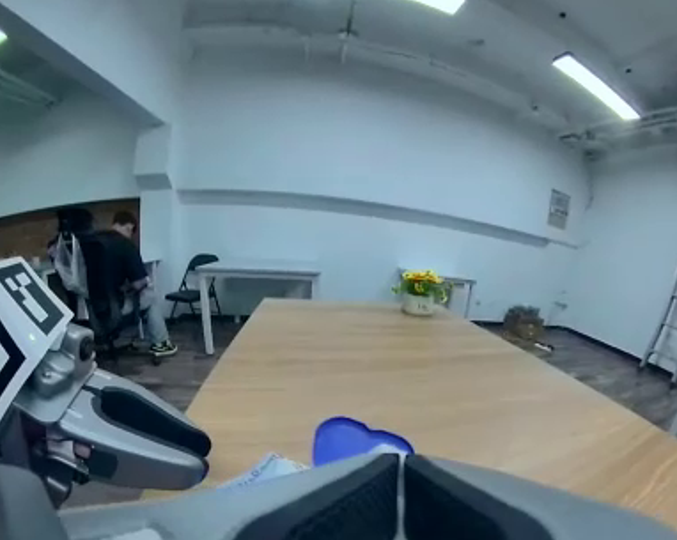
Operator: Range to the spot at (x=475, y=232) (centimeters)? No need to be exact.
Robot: approx. 309 cm
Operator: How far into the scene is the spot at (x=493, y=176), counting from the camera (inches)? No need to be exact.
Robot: approx. 116 in
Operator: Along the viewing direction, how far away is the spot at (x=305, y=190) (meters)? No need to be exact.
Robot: approx. 2.84 m
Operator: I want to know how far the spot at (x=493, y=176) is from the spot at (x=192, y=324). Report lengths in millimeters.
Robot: approx. 3916 mm
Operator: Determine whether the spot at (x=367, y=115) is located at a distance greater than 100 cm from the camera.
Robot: yes
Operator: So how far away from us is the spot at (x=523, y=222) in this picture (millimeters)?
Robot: approx. 3071 mm
